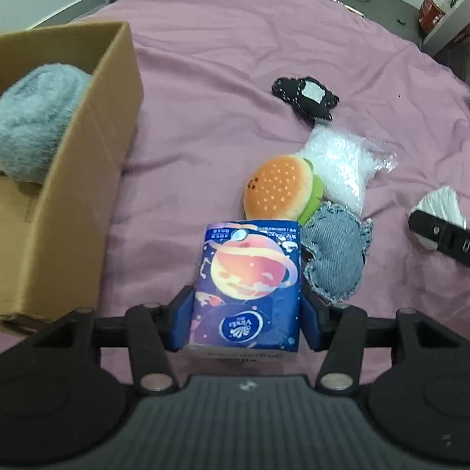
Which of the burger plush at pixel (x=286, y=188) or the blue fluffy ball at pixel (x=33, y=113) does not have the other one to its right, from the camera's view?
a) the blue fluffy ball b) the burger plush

b) the burger plush

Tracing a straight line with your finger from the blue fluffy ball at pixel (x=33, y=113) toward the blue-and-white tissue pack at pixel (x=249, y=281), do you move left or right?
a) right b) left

a) right

